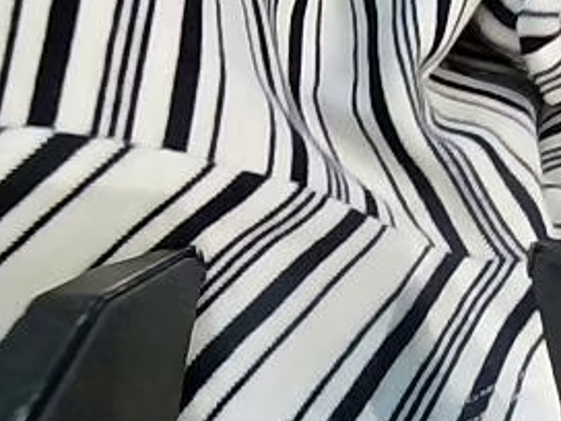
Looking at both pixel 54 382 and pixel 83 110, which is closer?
pixel 54 382

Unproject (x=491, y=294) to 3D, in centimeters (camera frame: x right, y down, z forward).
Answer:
(4.2, 1.7, 12.1)

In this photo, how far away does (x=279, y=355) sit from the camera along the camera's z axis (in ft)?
0.340

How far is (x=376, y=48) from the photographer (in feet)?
0.492

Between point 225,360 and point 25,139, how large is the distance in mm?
49

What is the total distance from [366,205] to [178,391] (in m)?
0.052

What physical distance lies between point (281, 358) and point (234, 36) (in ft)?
0.215

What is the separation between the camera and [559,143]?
0.531 ft

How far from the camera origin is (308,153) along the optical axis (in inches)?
4.91

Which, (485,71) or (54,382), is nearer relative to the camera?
(54,382)

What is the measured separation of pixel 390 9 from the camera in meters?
0.151

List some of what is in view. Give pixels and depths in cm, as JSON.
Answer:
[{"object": "shirt", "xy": [337, 19], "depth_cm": 15.6}]

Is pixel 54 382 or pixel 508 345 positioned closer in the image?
pixel 54 382

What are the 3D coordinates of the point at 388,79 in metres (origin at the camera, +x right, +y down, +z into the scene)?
(0.026, -0.031, 0.146)

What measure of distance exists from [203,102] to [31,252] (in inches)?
1.50

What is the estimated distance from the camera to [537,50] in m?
0.158

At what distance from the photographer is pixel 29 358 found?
0.227 feet

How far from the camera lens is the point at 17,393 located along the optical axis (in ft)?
0.213
